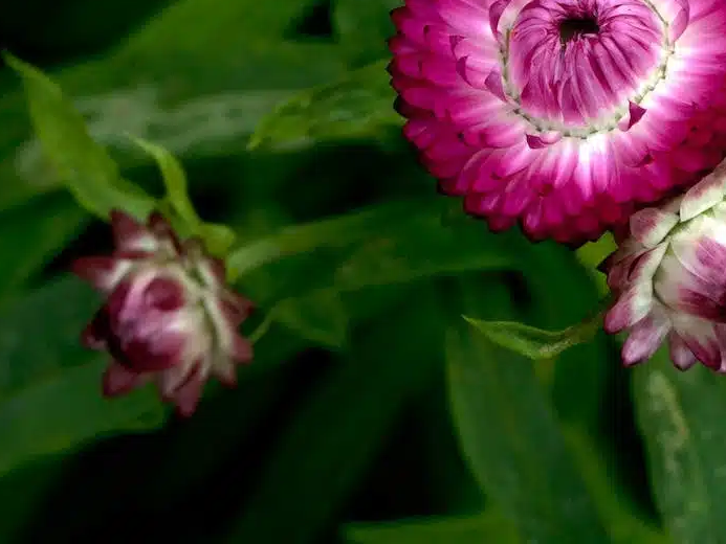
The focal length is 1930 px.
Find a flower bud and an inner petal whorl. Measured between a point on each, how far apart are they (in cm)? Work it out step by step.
Flower bud: at (717, 263), depth ≈ 23.0 cm
Inner petal whorl: at (584, 54), depth ≈ 23.0 cm
Offset in the image plane ≈ 2.9 cm
Depth offset = 23.0 - 23.0 = 0.0 cm
Total distance = √(offset in the image plane² + depth offset²) = √(2.9² + 0.0²) = 2.9 cm
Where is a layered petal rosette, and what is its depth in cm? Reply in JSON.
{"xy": [581, 51], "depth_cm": 23.0}
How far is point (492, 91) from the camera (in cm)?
23.5
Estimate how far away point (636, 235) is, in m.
0.232
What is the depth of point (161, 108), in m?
0.306
